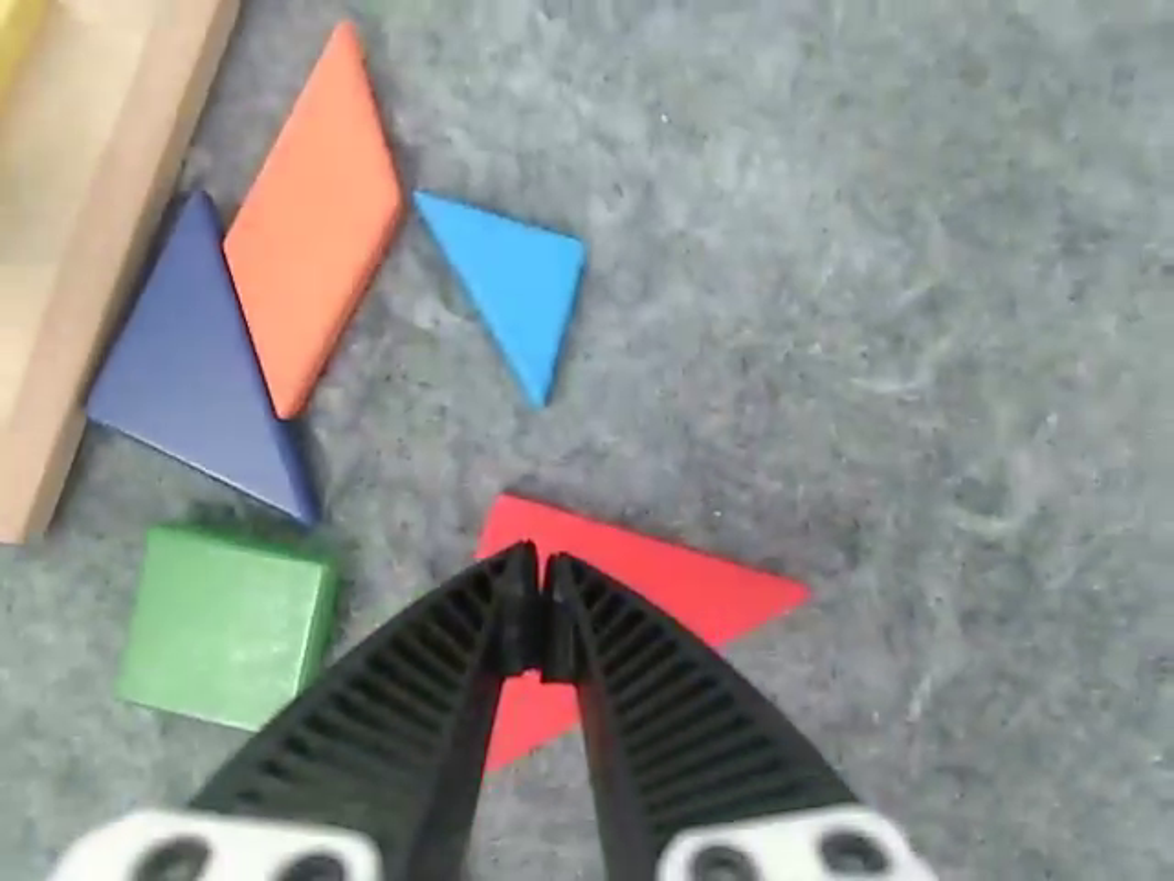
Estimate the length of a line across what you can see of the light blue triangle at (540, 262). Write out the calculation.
True size ≈ 2.4 cm
Edges: (474, 302), (580, 240)
Apparent size = sqrt((580 - 474)^2 + (302 - 240)^2) = 123 px
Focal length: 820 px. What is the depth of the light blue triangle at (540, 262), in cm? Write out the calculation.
Distance from the camera = focal length * true size / apparent size = 820 * 2.4 / 123 = 16.0 cm
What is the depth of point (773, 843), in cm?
7.4
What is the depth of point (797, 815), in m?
0.077
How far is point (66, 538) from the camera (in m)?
0.166
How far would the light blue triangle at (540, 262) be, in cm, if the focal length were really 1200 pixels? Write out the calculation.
Distance from the camera = focal length * true size / apparent size = 1200 * 2.4 / 123 = 23.4 cm
